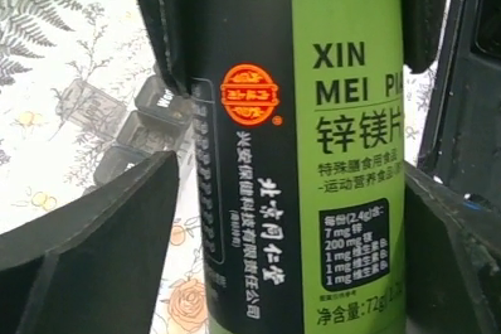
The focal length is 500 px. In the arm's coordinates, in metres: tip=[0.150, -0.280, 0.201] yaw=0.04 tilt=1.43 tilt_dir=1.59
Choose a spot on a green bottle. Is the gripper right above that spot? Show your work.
Green bottle: at (293, 6)
Going straight down, the gripper lands at: (277, 165)
Offset right in the image ≈ -0.005 m (measured parallel to the ground, though from here the point appears right of the landing spot)
Offset up in the image ≈ 0.000 m
Image right, in the arm's axes = (cos(yaw), sin(yaw)) = (cos(0.04), sin(0.04)) = (0.999, 0.040)
Image up, in the arm's axes = (-sin(yaw), cos(yaw)) = (-0.040, 0.999)
Move = offset right × image right + offset up × image up = -0.005 × (0.999, 0.040) + 0.000 × (-0.040, 0.999) = (-0.005, 0.000) m
Target = tip + move = (0.150, -0.280) + (-0.005, 0.000) = (0.145, -0.280) m
Length of the move = √((-0.005)² + 0.000²) = 0.005 m
Lined up (within 0.02 m)? 0.005 < 0.02, so yes
